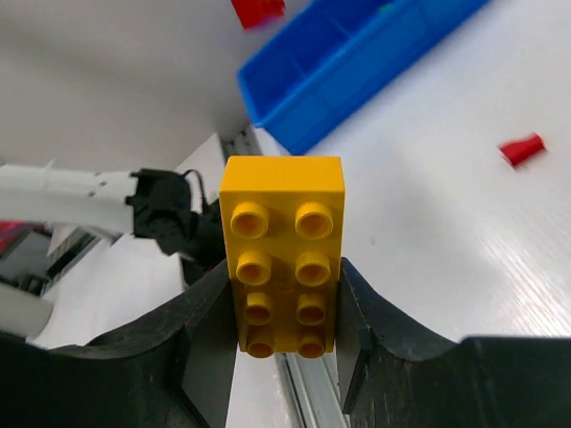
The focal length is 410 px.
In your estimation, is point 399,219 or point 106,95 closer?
point 399,219

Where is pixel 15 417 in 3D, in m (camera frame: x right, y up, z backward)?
(-0.025, -0.019, -0.038)

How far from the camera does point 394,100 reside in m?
0.52

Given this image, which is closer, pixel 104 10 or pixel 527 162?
pixel 527 162

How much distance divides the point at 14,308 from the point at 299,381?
2.256ft

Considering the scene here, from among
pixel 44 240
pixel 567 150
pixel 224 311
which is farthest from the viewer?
pixel 44 240

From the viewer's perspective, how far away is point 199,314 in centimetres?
9.1

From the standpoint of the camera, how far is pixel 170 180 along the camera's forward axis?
51.6cm

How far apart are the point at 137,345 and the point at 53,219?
1.583 ft

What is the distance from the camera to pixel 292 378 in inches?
16.28

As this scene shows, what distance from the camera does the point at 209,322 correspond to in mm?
95

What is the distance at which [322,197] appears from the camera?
10.3 cm

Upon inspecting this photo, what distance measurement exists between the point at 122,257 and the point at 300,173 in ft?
2.51

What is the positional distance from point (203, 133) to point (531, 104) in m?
0.57

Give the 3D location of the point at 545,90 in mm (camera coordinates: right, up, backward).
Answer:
(255, 121, -386)

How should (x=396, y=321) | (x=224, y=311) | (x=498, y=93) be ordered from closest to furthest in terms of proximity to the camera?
(x=396, y=321), (x=224, y=311), (x=498, y=93)

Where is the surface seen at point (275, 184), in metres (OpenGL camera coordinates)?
(-0.003, 0.008, -0.105)

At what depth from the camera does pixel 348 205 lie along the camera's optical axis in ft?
1.58

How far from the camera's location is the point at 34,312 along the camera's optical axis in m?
0.85

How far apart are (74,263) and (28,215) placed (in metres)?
0.52

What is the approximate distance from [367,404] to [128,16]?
72.1 cm

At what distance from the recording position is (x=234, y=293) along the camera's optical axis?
124 millimetres

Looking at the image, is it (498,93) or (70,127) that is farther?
(70,127)
